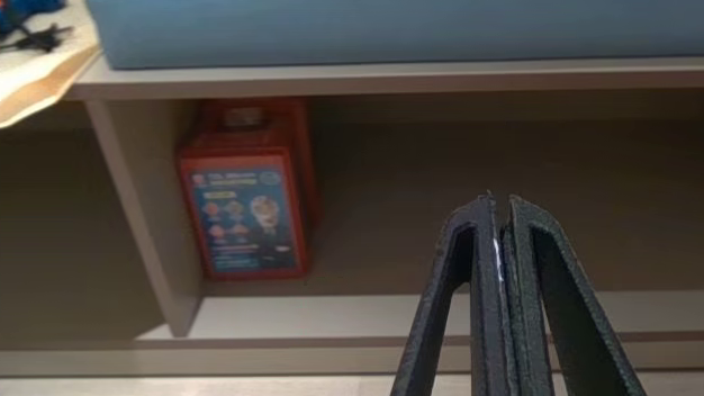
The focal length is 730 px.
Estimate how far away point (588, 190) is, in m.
1.116
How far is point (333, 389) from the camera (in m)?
0.935
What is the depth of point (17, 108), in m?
0.638
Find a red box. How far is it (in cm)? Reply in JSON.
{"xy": [235, 162], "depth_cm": 87.0}
